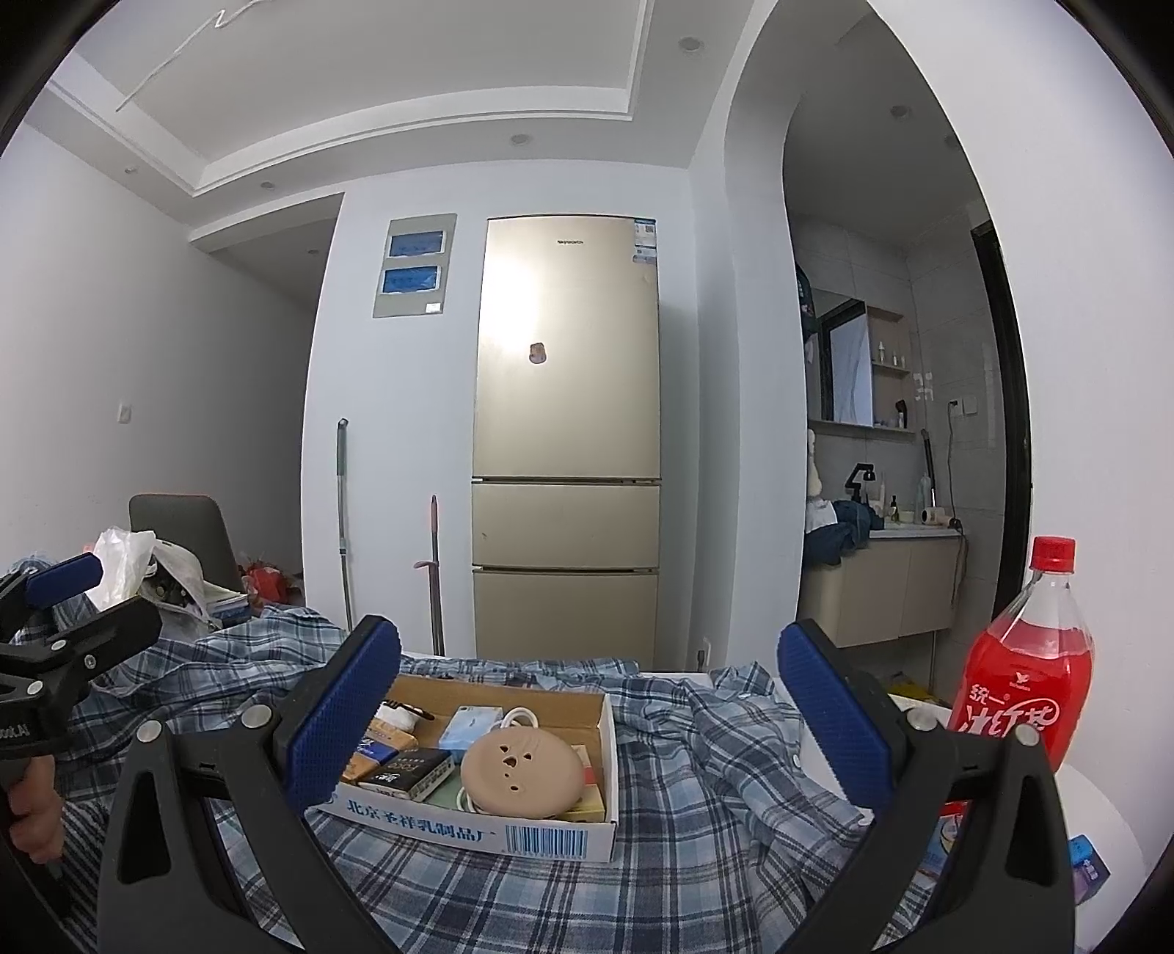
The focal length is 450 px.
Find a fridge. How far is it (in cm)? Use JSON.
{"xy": [569, 332], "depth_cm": 122.9}
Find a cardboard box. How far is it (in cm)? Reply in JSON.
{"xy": [577, 717], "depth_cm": 39.1}
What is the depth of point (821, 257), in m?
1.760
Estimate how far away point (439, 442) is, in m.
1.731
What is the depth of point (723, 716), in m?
0.341
